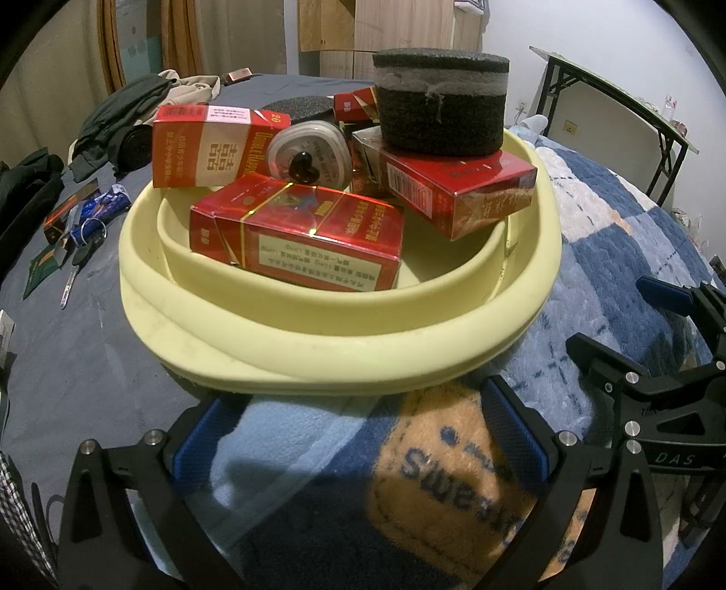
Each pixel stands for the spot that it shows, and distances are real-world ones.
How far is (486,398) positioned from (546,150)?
0.937 feet

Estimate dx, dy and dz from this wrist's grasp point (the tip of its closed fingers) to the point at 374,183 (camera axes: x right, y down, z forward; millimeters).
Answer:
(7, -94, 8)

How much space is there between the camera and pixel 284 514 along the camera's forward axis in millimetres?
69

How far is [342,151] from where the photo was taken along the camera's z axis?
0.116 meters

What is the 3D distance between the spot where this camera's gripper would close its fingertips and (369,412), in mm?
40

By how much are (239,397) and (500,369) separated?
10.6 cm

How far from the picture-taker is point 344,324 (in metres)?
0.091

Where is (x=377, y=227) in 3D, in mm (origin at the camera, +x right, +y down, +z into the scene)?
(7, -27, 106)

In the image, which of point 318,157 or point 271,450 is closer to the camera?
point 271,450

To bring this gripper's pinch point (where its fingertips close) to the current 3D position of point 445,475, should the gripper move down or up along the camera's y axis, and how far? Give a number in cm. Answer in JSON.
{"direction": "down", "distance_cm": 2.8}

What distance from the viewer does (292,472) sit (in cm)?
7.7

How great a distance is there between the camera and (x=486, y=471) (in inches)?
3.15

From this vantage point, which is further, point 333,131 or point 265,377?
point 333,131

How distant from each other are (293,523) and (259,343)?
0.206ft

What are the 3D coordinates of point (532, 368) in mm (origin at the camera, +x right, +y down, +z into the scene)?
(78, 33, 106)

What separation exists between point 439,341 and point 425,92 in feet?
0.307

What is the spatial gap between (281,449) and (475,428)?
71mm

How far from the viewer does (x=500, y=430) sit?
3.26 inches

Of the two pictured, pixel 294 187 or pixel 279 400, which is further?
pixel 294 187

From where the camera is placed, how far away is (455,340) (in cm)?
7.5

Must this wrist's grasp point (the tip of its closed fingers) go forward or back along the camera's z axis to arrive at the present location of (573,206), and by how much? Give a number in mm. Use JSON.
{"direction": "forward", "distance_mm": 39}

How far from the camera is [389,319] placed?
0.302 feet

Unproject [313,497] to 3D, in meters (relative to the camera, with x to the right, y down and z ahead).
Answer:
(-0.016, 0.066, 0.073)

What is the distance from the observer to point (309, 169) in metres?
0.115

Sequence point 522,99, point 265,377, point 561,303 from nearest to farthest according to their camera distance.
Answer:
point 265,377 → point 561,303 → point 522,99

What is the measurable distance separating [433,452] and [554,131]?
6.810 ft

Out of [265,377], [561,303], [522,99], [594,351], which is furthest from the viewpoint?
[522,99]
